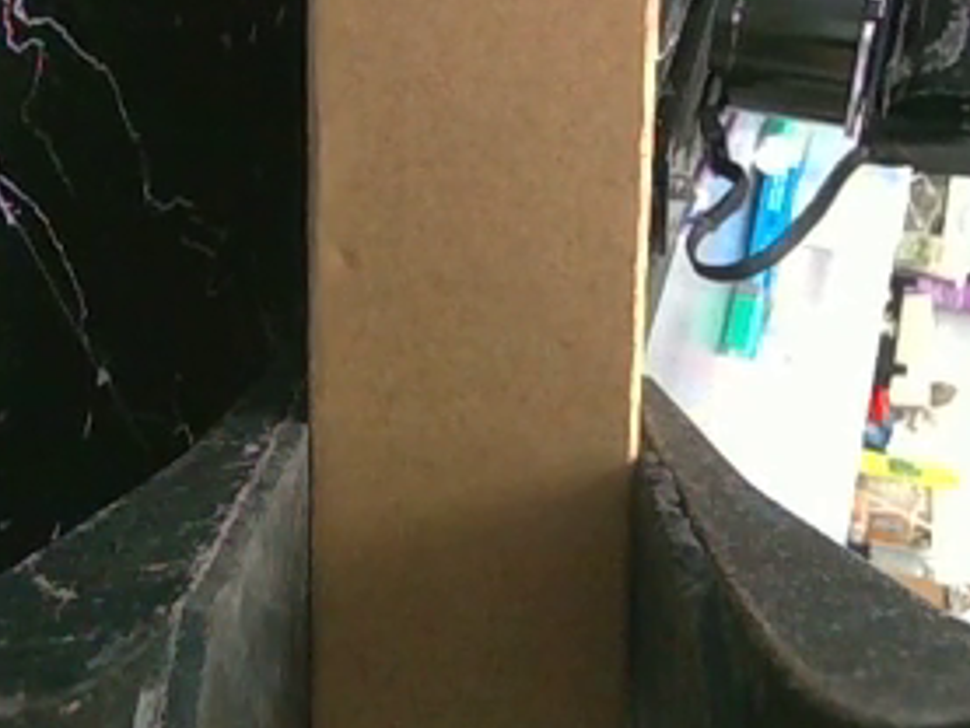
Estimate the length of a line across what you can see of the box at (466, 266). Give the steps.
Physical size ≈ 2.8 cm
Edges: (313, 266), (642, 266)
Size in the image = 642 − 313 = 329 px
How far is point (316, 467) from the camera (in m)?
0.119
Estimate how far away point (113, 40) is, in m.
0.142
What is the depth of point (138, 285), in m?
0.156
